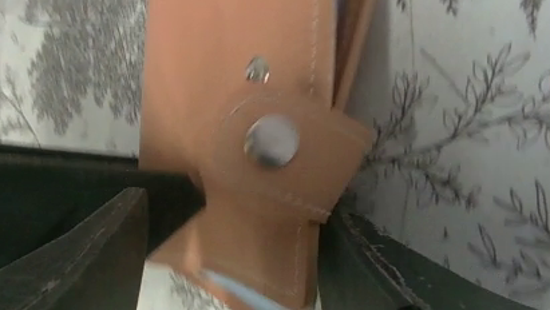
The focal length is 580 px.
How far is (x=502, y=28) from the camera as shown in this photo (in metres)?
0.128

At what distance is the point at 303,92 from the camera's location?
129 mm

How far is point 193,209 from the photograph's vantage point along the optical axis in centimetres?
16.3

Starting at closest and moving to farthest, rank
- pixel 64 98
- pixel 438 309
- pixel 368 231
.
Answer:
pixel 438 309 < pixel 368 231 < pixel 64 98

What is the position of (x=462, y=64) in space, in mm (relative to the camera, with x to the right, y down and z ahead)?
(42, -21, 134)

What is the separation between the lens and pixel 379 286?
8.7 centimetres

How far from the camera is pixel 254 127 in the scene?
131 millimetres

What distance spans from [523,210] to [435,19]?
0.155 ft

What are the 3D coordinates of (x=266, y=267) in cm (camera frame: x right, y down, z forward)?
(-0.2, 2.9, 14.9)

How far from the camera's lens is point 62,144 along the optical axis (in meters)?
0.241

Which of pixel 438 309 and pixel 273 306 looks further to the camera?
pixel 273 306

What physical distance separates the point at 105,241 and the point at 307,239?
0.054m

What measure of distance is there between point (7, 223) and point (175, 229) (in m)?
0.045

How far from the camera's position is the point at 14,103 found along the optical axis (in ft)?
0.885

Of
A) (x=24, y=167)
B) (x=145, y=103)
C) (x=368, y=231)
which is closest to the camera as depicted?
(x=368, y=231)

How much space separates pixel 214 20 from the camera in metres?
0.150

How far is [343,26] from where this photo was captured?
144 mm

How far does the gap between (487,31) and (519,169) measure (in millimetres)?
31

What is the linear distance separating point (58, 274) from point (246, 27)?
79 mm

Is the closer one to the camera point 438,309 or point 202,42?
point 438,309

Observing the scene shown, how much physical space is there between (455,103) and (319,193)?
37mm

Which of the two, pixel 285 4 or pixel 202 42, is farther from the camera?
pixel 202 42

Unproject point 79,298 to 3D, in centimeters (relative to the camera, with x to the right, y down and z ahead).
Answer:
(-3.0, 2.2, 8.6)
